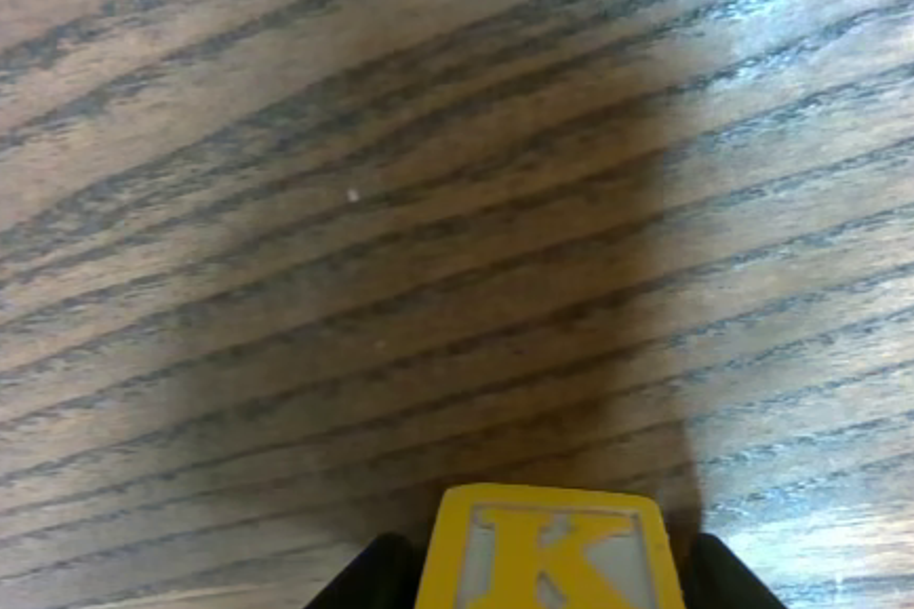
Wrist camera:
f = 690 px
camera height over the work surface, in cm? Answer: approximately 8 cm
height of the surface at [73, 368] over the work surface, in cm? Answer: approximately 0 cm
